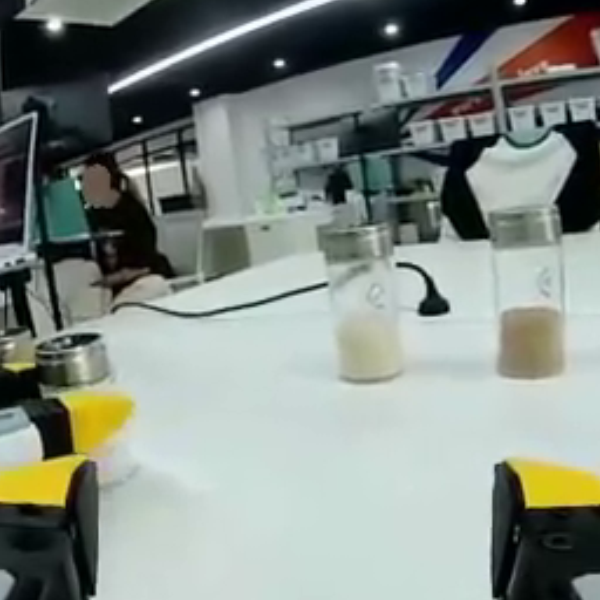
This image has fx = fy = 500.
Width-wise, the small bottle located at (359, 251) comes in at 5.1 centimetres.
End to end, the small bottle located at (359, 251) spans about 12.0 centimetres.
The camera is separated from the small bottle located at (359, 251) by 36.8 centimetres.
